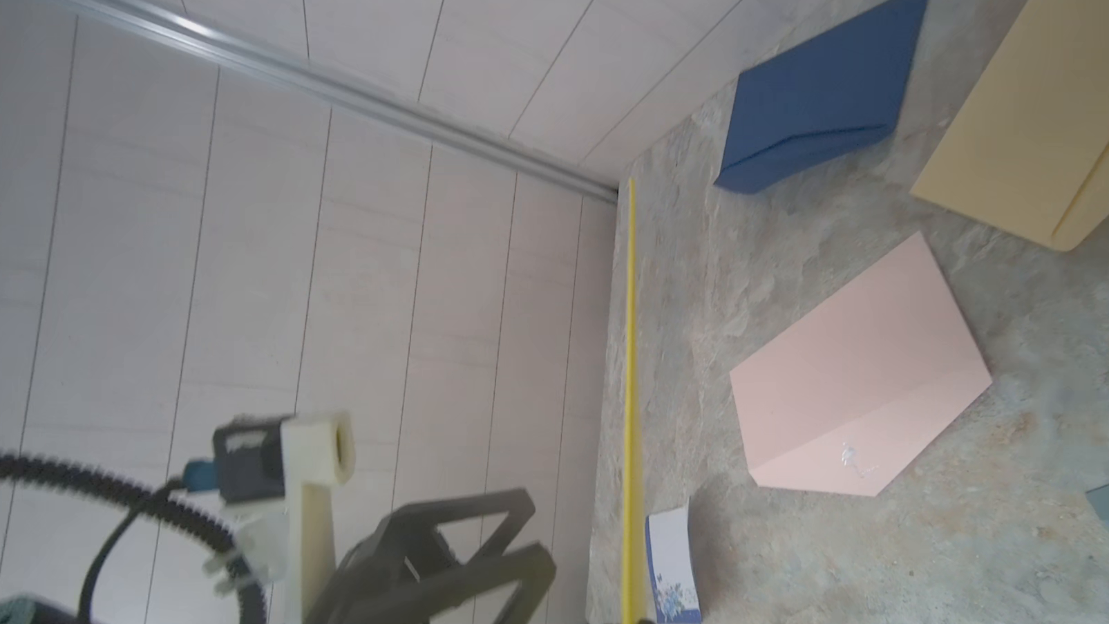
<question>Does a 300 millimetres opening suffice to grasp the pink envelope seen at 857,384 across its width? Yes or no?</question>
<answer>Yes</answer>
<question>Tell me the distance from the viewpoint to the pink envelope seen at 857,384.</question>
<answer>397 millimetres</answer>
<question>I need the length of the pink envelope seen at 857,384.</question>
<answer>227 millimetres</answer>
